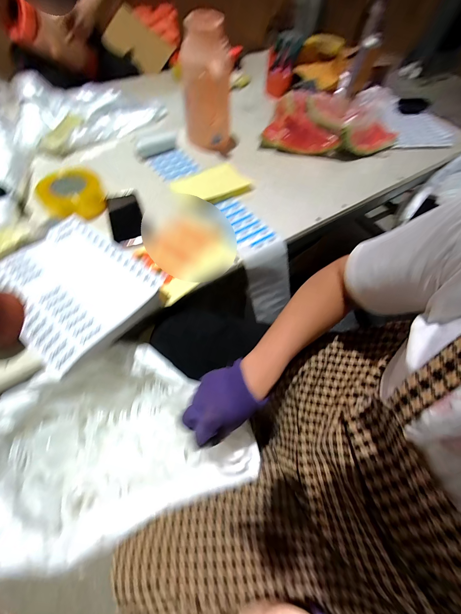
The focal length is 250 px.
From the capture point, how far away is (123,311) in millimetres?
411

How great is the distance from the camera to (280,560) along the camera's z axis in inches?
12.26

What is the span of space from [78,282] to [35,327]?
9.8 cm

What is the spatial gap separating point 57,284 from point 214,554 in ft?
1.536

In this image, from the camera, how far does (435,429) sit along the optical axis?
0.647 feet

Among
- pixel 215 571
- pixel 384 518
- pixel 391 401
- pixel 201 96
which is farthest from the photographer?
pixel 201 96

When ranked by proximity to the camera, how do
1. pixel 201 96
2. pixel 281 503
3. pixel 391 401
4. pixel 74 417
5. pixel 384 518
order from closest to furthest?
1. pixel 391 401
2. pixel 384 518
3. pixel 281 503
4. pixel 74 417
5. pixel 201 96

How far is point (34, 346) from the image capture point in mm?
387

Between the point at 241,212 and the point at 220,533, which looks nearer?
the point at 220,533

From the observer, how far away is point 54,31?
83.2 cm

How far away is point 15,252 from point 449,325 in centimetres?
65.2

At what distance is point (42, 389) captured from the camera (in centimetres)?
42.1

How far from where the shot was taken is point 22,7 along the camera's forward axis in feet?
2.458

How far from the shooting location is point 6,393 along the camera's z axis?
0.397 m

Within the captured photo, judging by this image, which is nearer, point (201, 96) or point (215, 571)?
point (215, 571)

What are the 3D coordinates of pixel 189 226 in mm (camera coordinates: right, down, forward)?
(-94, -185, 566)

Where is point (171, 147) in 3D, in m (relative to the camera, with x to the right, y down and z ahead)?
(-0.170, -0.457, 0.705)

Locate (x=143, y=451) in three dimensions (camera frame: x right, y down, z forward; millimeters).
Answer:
(-153, 254, 432)

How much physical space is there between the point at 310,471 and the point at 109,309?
0.400 meters

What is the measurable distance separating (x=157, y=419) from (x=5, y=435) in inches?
9.11

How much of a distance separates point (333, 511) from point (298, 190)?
0.803 metres

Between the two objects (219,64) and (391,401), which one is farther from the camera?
(219,64)

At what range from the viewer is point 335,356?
43.3cm
